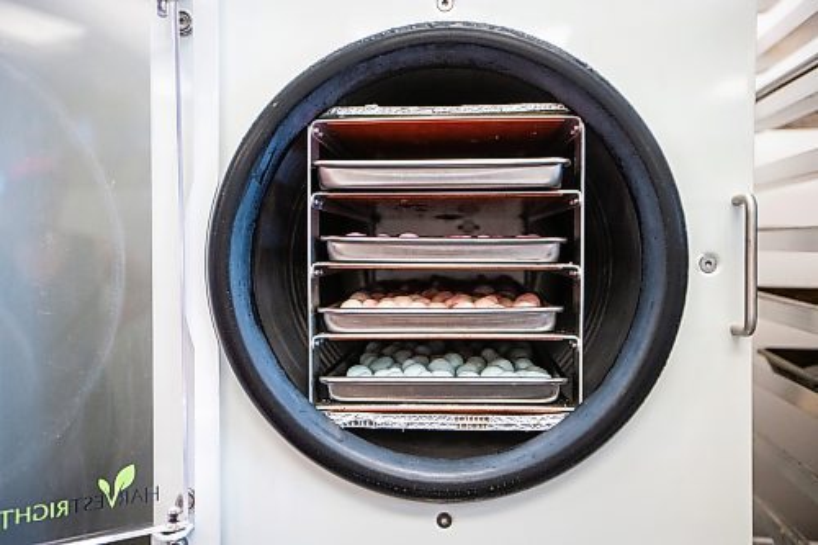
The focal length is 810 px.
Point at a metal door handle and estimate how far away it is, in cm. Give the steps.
Position in the image: (750, 265)
Opposite edges: (748, 336), (750, 193)
Span in pixels = √((750 - 748)² + (336 - 193)²) = 143 px
True span ≈ 10.3 cm
Distance = focal length × true span / span in pixels = 810 × 10.3 / 143 = 58.3 cm
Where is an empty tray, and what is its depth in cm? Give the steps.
Position in the image: (442, 174)
Opposite edges: (318, 174), (560, 174)
Span in pixels = 560 - 318 = 242 px
True span ≈ 19.3 cm
Distance = focal length × true span / span in pixels = 810 × 19.3 / 242 = 64.6 cm
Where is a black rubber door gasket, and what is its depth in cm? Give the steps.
Position in the image: (630, 354)
Opposite edges: (211, 308), (683, 216)
Span in pixels = √((683 - 211)² + (308 - 216)²) = 481 px
True span ≈ 35.6 cm
Distance = focal length × true span / span in pixels = 810 × 35.6 / 481 = 60.0 cm
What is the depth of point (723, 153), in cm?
59.7
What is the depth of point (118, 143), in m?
0.601
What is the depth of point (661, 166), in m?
0.588
